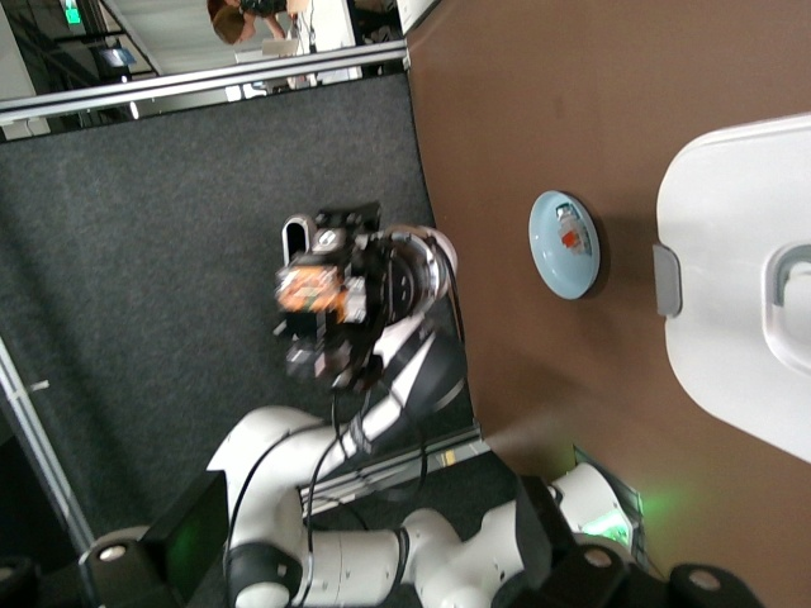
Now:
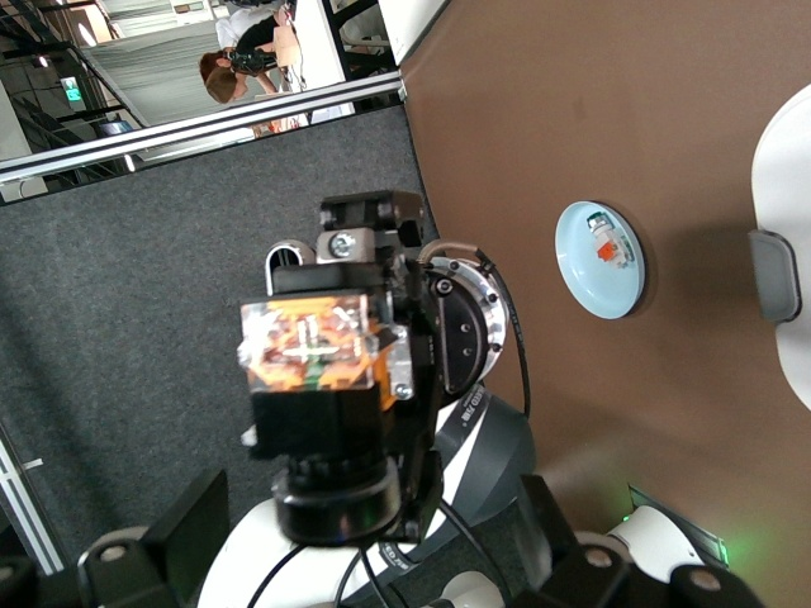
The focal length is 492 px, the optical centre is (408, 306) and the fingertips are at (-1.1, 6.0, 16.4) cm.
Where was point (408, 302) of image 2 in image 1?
[364, 267]
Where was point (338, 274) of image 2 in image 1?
[324, 257]
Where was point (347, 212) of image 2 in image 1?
[332, 218]
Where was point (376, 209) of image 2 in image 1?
[347, 218]
